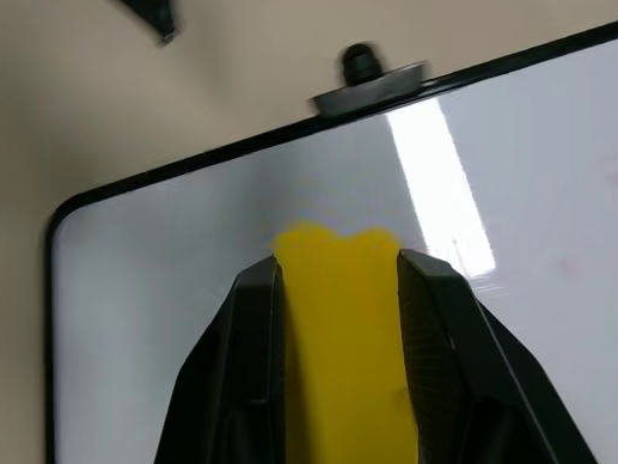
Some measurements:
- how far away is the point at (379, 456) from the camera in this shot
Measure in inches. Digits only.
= 3.4
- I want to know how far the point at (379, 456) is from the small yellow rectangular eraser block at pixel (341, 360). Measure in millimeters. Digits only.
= 18
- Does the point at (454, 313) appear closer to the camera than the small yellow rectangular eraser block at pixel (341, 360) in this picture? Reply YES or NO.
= YES
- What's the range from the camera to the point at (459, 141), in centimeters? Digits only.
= 11.9
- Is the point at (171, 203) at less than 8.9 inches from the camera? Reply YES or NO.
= YES
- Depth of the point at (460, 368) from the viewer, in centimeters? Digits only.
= 6.5
